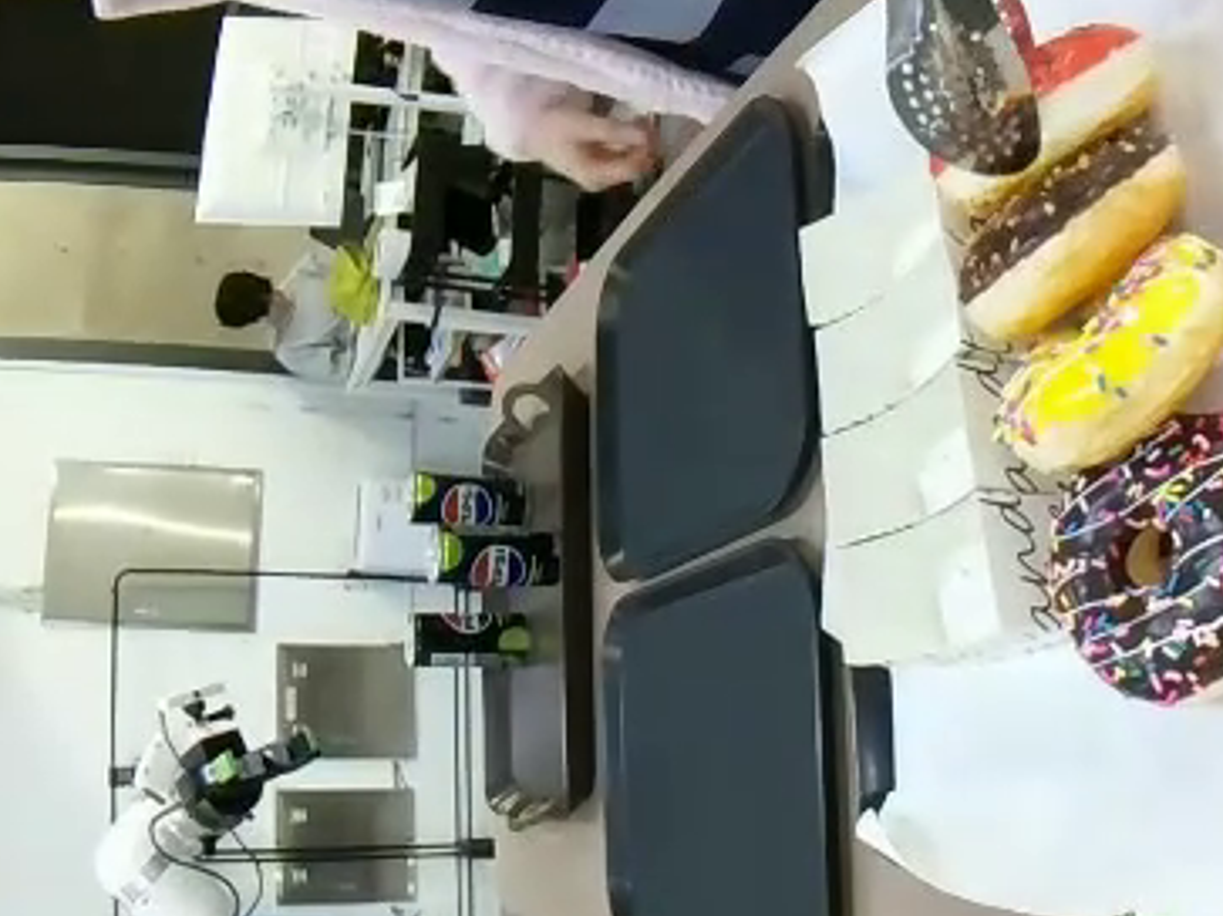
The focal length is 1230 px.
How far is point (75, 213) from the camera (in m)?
3.794
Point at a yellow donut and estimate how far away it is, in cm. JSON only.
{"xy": [1106, 382], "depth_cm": 33.9}
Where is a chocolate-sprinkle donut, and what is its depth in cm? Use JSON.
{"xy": [1157, 550], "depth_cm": 35.8}
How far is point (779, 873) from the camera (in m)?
0.629
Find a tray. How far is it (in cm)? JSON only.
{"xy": [715, 658], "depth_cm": 70.3}
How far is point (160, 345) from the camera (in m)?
3.829
